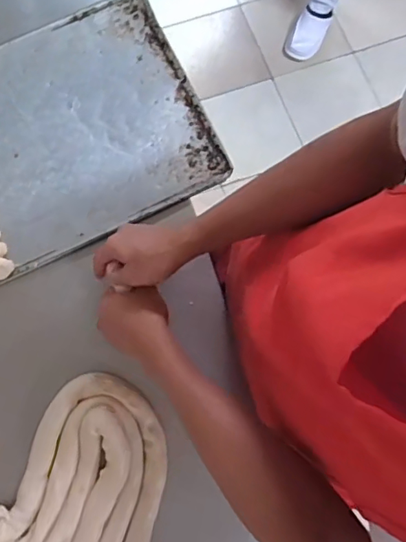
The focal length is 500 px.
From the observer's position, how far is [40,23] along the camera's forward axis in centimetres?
69.7

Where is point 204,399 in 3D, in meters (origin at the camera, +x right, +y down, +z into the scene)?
(-0.001, 0.125, 0.524)

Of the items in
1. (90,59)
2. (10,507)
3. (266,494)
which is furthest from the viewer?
(90,59)

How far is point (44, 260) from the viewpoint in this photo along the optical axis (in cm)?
66.3

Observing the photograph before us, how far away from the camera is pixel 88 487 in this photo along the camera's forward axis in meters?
0.628

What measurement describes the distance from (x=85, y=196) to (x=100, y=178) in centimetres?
3.5

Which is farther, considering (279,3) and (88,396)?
(279,3)

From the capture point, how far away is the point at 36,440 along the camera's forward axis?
631 mm

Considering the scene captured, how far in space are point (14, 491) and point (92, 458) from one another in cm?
10.3

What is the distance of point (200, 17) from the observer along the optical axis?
1.625 m

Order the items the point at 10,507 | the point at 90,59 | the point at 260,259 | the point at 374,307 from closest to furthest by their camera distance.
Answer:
1. the point at 374,307
2. the point at 260,259
3. the point at 10,507
4. the point at 90,59

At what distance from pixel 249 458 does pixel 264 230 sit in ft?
0.709

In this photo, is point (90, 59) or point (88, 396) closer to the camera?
point (88, 396)

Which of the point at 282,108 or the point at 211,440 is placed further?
the point at 282,108

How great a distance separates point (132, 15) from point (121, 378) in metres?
0.528

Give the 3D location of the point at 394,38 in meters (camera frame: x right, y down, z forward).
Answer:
(0.646, -0.794, 1.692)

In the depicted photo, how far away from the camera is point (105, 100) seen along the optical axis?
2.301ft

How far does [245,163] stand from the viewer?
161.3cm

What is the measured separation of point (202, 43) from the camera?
1.606 meters

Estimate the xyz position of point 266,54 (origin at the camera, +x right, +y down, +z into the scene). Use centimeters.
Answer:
(21.4, -73.2, 163.0)

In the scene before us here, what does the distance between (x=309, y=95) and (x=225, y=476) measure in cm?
141.7

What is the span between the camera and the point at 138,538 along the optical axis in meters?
0.639

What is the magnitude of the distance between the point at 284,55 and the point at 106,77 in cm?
110.0
